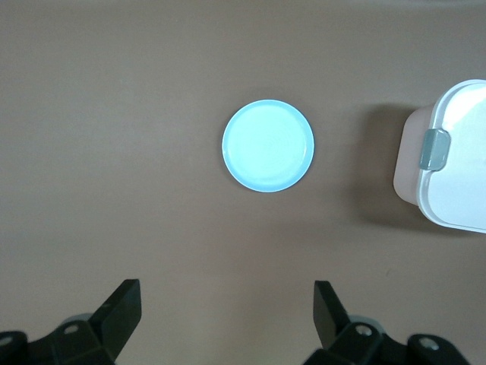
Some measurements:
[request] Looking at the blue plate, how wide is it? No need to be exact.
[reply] Somewhere near 19 centimetres.
